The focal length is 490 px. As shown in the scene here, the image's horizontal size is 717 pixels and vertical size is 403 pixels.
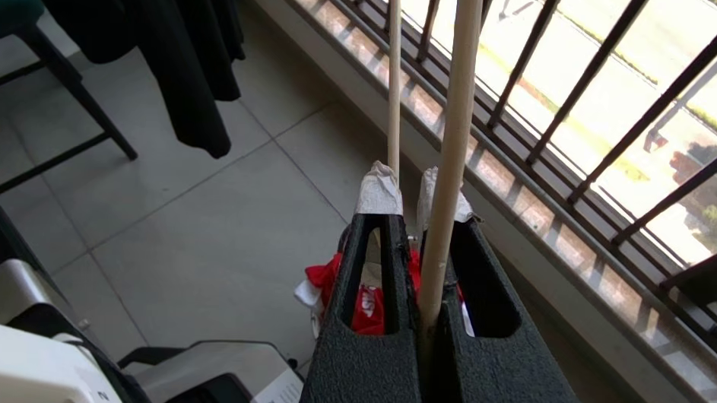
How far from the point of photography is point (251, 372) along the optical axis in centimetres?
97.5

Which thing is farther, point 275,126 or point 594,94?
point 275,126

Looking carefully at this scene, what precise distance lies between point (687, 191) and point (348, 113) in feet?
3.152

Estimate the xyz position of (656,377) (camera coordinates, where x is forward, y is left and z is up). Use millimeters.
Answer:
(1019, -622, -367)

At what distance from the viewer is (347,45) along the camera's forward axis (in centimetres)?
131.1

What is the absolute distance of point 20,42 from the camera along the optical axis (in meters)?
1.460

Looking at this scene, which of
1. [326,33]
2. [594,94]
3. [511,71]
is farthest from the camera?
[326,33]

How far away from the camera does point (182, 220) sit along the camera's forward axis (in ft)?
4.544

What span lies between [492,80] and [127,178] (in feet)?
3.417

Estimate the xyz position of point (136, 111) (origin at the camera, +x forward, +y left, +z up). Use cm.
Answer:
(154.4, 68.4, 27.9)

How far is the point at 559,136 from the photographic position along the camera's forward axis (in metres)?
1.054

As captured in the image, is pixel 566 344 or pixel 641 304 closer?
pixel 641 304

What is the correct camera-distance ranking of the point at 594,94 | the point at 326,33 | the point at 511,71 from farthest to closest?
the point at 326,33 → the point at 511,71 → the point at 594,94

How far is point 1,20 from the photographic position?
98.0cm

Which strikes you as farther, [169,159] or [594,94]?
[169,159]

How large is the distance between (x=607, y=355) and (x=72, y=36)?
1.303 meters

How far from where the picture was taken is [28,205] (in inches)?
55.28

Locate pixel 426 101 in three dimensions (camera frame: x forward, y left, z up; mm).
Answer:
(1231, -170, 249)

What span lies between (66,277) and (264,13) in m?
0.993

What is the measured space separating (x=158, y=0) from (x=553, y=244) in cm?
87.6

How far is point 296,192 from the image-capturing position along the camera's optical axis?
1.422 meters

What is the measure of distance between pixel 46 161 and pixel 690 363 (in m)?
1.595

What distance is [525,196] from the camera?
1116 millimetres
